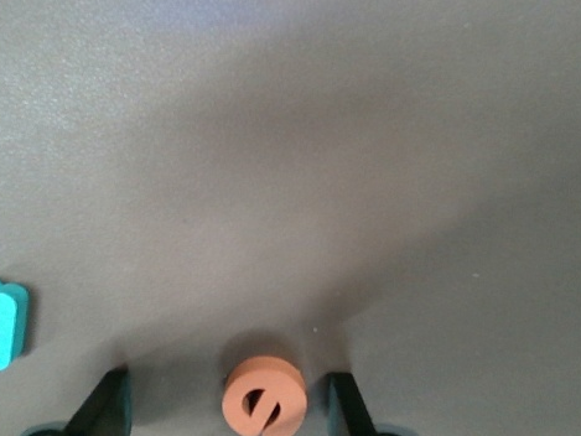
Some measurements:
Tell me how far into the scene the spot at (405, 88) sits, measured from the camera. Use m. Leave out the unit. 0.130
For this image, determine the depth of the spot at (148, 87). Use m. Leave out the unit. 0.127
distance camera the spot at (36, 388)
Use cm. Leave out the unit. 14.7
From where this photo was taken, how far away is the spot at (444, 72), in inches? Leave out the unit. 5.1
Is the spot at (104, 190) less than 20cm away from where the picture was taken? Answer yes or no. Yes
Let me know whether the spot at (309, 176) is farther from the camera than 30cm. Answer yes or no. No
